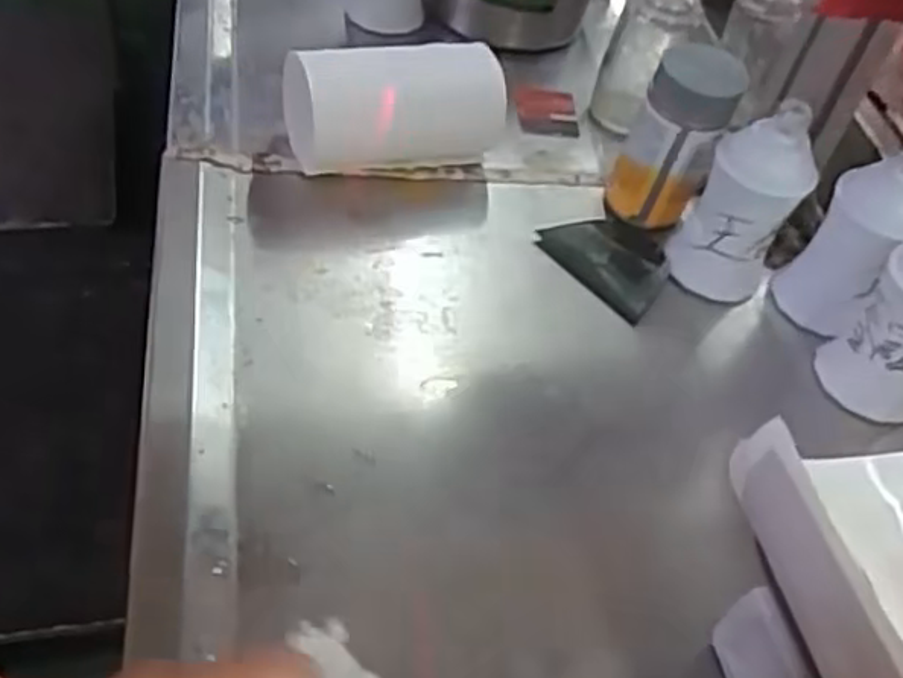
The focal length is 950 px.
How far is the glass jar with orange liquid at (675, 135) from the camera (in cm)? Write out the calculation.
Endpoints: (717, 45), (634, 222)
Actual size ≈ 12.0 cm
Size in the image = √((717 − 634)² + (222 − 45)²) = 195 px
Depth = focal length × actual size ÷ size in the image = 950 × 12.0 ÷ 195 = 58.5 cm
